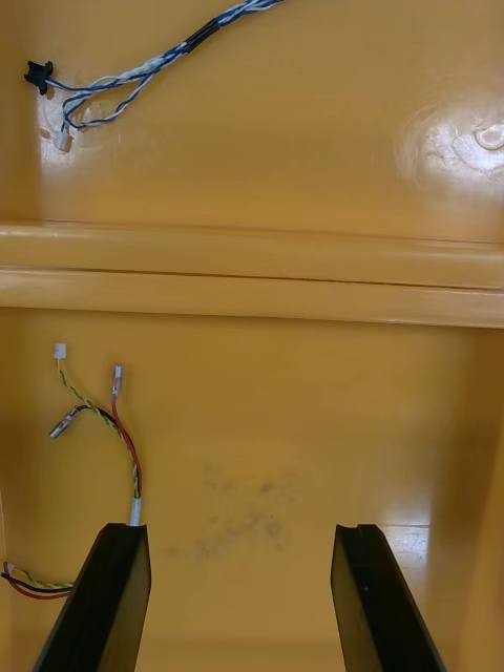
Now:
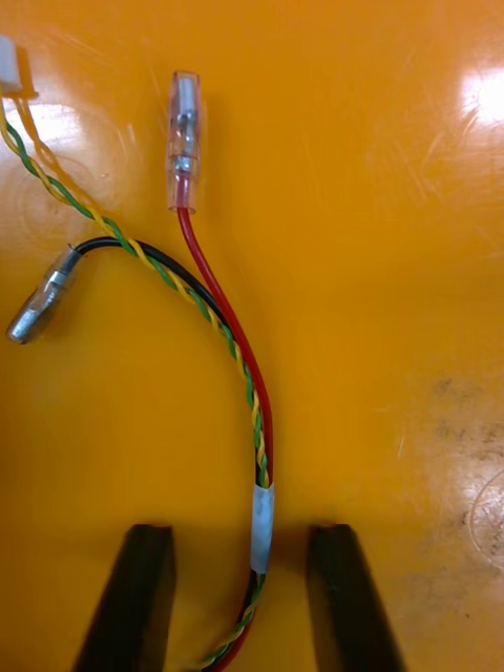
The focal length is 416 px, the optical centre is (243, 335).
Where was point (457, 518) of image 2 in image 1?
[211, 518]
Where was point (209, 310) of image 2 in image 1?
[120, 433]
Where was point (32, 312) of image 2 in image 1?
[58, 428]
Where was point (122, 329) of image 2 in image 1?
[89, 435]
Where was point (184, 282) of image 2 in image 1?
[113, 423]
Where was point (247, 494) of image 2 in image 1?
[130, 500]
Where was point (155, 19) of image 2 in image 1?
[112, 343]
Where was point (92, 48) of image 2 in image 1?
[90, 348]
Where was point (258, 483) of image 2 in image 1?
[134, 496]
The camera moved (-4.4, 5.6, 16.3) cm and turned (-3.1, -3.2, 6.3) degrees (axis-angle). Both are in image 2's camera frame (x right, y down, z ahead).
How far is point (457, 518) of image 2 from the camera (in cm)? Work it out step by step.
Same point in image 1: (211, 518)
Lens distortion: small
With the camera's turn undone = (211, 518) rotated by (3.1, 3.2, -6.3) degrees = (253, 493)
Shift in x = 253 - 457 = -204 px
Pixels from centre = 253 - 243 = 10 px
Depth = (focal length * move right - pixels from centre * move ahead) / shift = (416 * (-4.4) - 10 * 16.3) / (-204) = (-1830.4 - 163) / (-204) = -1993.4 / (-204) = 9.8 cm
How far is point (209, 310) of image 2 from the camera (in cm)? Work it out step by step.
Same point in image 1: (120, 433)
Lens distortion: small
With the camera's turn undone = (120, 433) rotated by (3.1, 3.2, -6.3) degrees = (156, 420)
Shift in y = 420 - 310 = 110 px
Pixels from centre = 420 - 335 = 85 px
Depth = (focal length * move down - pixels from centre * move ahead) / shift = (416 * 5.6 - 85 * 16.3) / 110 = (2329.6 - 1385.5) / 110 = 944.1 / 110 = 8.6 cm
